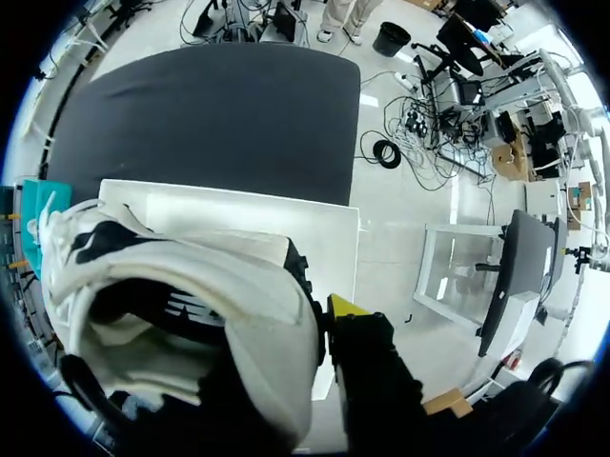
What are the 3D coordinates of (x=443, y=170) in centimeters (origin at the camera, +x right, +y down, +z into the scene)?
(102.8, -40.9, 125.2)

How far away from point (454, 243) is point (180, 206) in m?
1.643

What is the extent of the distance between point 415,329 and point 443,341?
534 millimetres

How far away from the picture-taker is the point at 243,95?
332 millimetres

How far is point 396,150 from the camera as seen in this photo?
1.190 meters

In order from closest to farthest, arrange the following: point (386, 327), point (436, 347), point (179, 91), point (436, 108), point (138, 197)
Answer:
point (386, 327)
point (138, 197)
point (179, 91)
point (436, 108)
point (436, 347)

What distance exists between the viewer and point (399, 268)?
1227 mm

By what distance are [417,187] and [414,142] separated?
0.328 m

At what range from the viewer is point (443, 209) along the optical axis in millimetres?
1274

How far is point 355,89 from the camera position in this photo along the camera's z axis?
0.364 metres

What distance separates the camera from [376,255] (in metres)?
1.196

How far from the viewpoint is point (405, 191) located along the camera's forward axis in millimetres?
1214

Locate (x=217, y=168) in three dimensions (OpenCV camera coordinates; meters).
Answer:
(-0.168, -0.103, 0.331)

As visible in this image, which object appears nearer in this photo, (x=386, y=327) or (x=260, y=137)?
(x=386, y=327)

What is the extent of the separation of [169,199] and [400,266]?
51.56 inches

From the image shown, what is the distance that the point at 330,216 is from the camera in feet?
1.109

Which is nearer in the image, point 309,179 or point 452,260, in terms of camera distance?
point 309,179

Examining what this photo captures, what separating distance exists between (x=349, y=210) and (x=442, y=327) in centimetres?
186.1

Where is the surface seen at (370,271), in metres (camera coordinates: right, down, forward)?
(0.380, 0.298, 1.193)

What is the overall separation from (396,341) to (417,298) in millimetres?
387

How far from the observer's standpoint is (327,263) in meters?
0.326

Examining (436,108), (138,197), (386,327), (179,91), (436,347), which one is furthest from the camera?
(436,347)

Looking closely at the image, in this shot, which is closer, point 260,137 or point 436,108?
point 260,137
